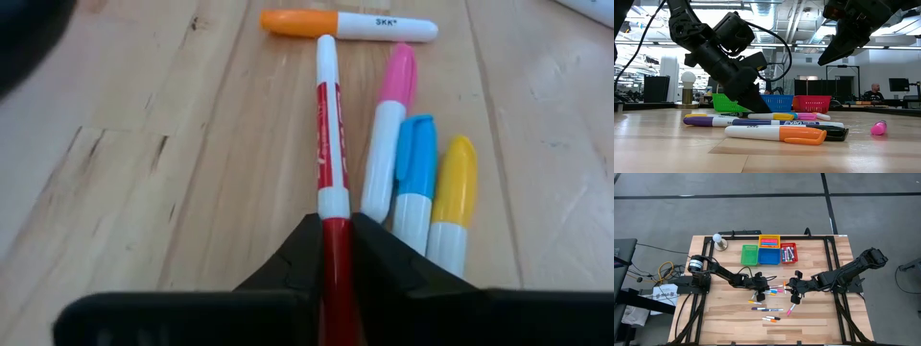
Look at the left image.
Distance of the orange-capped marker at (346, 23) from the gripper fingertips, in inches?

3.2 inches

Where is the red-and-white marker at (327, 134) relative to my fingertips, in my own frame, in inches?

left 0.2 inches, up 1.4 inches, back 0.1 inches

